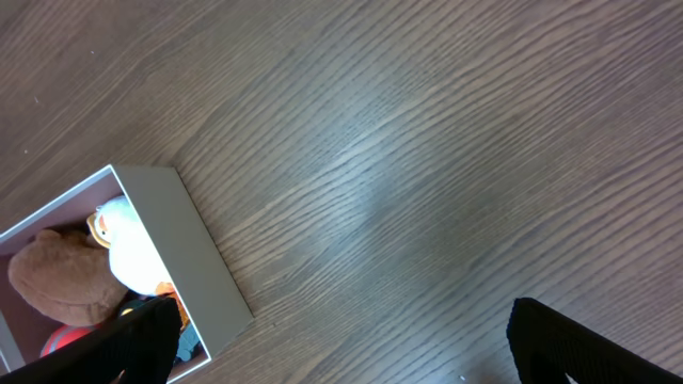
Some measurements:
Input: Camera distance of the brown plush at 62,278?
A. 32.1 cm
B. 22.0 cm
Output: A
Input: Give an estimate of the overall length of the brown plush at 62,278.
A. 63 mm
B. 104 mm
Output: B
